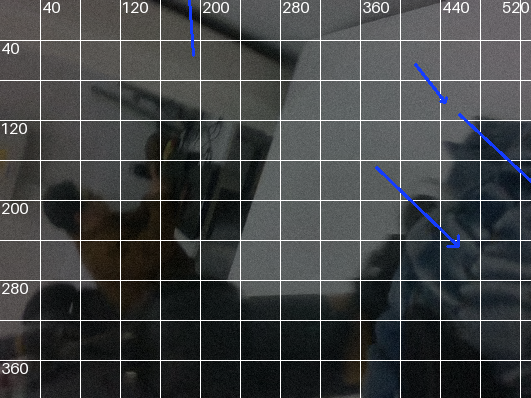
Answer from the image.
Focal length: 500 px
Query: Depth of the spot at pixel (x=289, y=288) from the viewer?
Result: approximately 77.1 centimeters
